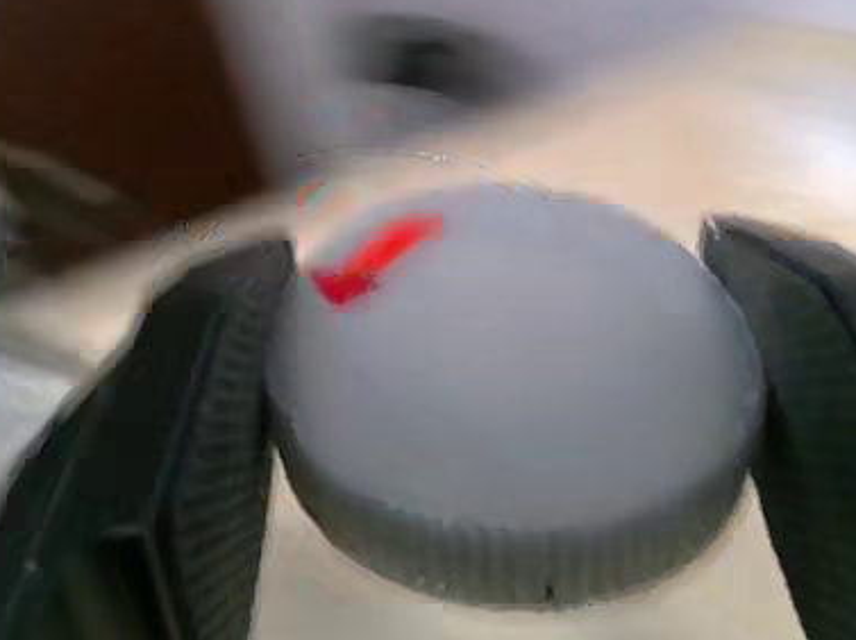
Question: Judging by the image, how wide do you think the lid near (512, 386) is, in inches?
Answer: 1.8

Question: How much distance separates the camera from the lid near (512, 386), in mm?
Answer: 82

